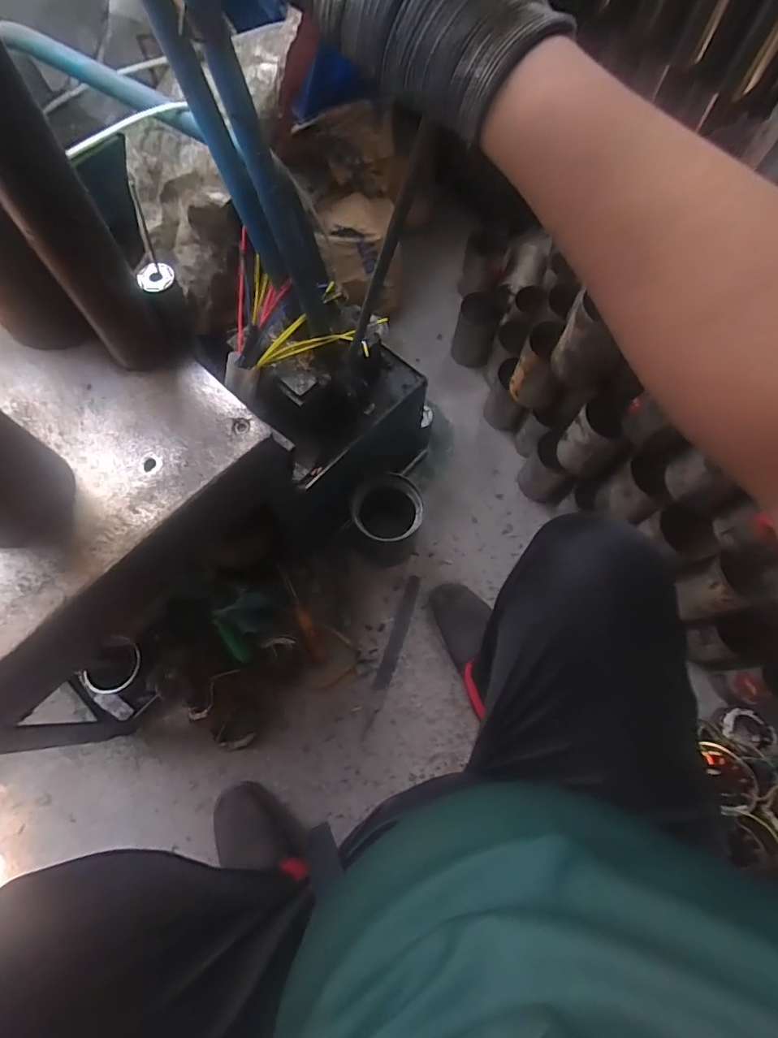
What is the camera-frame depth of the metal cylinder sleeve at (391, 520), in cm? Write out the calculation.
Opposite edges: (386, 473), (386, 567)
True span across the line of sight ~ 16.9 cm
Apparent span = 567 - 473 = 94 px
Focal length ~ 490 px
Distance from the camera = focal length * true span / apparent span = 490 * 16.9 / 94 = 88.1 cm
